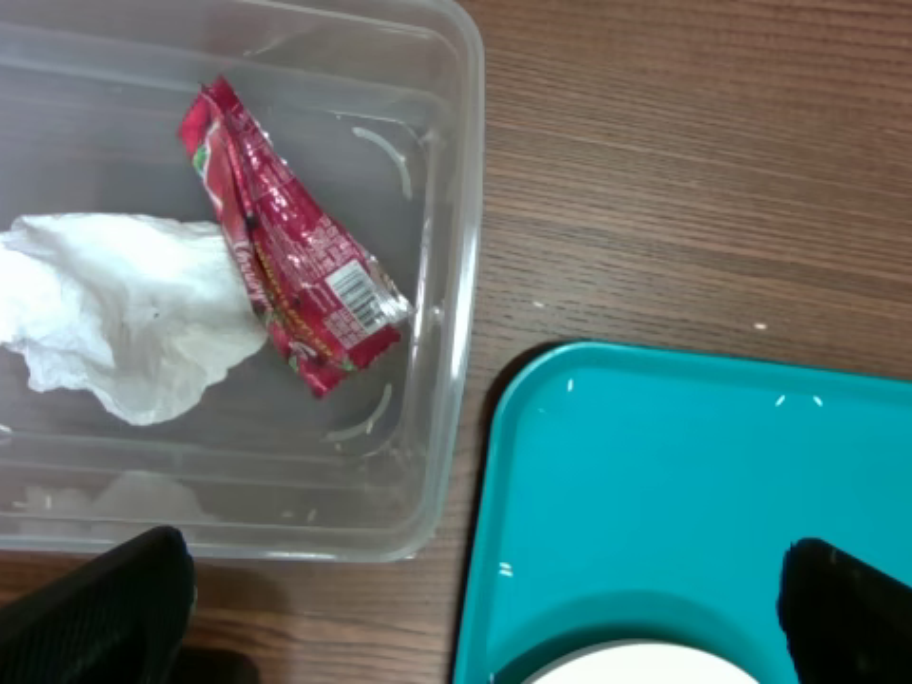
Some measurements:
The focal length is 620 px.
1. Would the red wrapper be in the half of this photo touching the neighbouring image if the neighbour went on the right?
no
2. Panning which way, right or left, would be a mistake if you want the red wrapper centred in the shot?
right
